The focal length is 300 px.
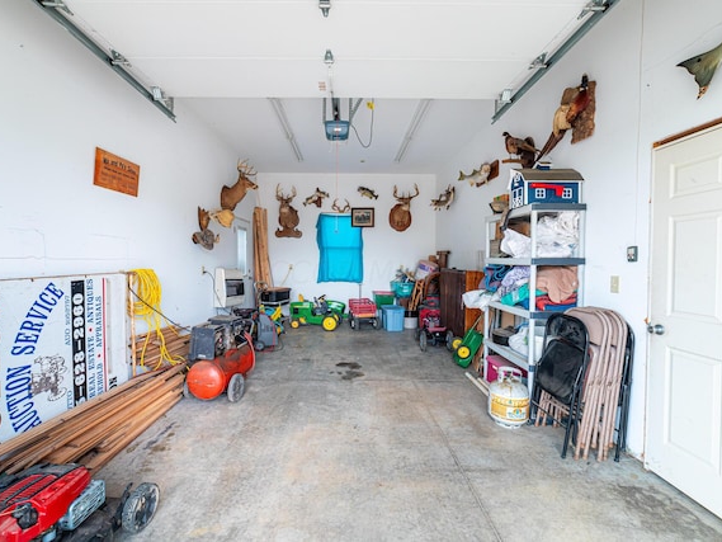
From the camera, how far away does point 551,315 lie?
2.45 meters

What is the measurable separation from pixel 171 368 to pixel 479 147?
5.01 m

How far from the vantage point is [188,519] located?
1.55 metres

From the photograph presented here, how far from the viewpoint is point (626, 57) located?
7.25ft

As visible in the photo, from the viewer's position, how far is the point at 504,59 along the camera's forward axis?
2.39 m

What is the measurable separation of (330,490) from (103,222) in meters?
2.71

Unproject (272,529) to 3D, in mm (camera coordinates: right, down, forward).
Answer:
(-466, 1340, 1509)

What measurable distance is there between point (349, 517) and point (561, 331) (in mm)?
1952

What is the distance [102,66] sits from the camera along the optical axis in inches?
93.8

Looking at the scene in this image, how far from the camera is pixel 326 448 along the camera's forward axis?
2177mm

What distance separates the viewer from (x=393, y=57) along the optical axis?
7.63 ft

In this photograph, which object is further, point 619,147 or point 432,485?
point 619,147

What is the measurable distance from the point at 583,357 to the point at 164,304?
3.89m

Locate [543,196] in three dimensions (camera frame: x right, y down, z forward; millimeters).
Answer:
(1525, -628, 2558)

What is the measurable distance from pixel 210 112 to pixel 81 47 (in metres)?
1.66

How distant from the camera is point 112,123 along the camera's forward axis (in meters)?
2.49

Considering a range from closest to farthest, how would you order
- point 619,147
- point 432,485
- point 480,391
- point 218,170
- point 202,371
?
1. point 432,485
2. point 619,147
3. point 202,371
4. point 480,391
5. point 218,170

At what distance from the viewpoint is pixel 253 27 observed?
6.51ft

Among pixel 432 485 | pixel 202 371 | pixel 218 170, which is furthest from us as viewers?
pixel 218 170

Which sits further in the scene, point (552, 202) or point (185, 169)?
point (185, 169)

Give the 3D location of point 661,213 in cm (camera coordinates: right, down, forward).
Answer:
(190, -36, 197)

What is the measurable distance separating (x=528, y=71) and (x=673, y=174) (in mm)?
1372

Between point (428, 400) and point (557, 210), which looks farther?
point (428, 400)
